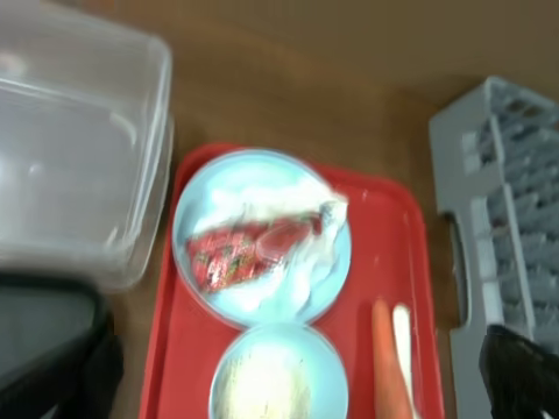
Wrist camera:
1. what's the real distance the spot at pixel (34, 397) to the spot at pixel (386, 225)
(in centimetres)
The distance is about 42.5 centimetres.
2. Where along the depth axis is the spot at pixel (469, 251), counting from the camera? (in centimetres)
About 43.5 centimetres from the camera.
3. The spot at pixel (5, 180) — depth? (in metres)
I'd estimate 0.331 metres.
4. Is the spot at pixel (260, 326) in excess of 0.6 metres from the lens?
No
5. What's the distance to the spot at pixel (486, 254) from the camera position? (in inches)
Somewhere near 16.5 inches.
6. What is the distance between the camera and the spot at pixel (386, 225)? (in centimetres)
About 45.6 centimetres from the camera.
